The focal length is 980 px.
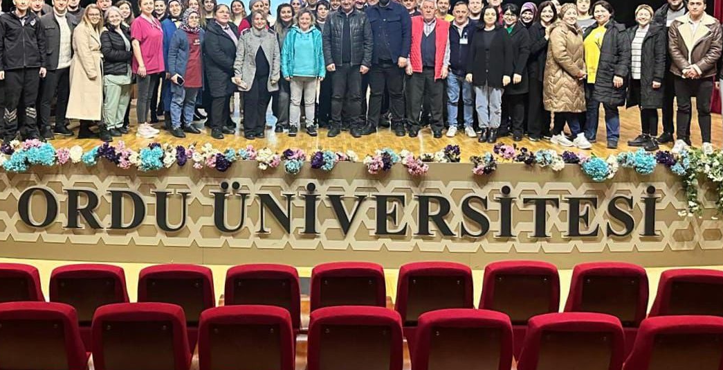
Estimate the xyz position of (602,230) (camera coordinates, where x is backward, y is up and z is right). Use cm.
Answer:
(-761, -34, 184)

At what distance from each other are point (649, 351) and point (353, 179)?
3850 mm

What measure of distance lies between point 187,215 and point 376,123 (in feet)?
9.81

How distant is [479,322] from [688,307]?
4.99 ft

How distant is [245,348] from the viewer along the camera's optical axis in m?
3.85

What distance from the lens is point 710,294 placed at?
15.9 ft

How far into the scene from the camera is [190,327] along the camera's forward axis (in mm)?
4881

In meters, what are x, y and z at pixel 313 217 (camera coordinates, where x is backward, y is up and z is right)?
(-7.50, -0.25, -0.37)

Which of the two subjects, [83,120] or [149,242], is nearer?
[149,242]

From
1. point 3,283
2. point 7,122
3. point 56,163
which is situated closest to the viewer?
point 3,283

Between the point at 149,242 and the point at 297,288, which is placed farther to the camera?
the point at 149,242

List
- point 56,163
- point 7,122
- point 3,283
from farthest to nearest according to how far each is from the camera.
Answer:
point 7,122, point 56,163, point 3,283

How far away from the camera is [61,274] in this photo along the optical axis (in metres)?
4.83

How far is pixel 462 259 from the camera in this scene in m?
7.60

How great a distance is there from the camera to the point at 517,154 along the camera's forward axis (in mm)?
7550

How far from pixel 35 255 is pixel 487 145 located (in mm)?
4156

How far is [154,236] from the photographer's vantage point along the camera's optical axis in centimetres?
755

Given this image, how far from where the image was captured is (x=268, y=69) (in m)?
9.57

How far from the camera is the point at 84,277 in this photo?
4.81 meters

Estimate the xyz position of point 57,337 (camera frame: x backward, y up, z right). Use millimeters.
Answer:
(-3853, -608, -1209)

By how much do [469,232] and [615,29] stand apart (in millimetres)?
2682

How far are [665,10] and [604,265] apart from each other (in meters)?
5.42

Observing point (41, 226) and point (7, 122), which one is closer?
point (41, 226)
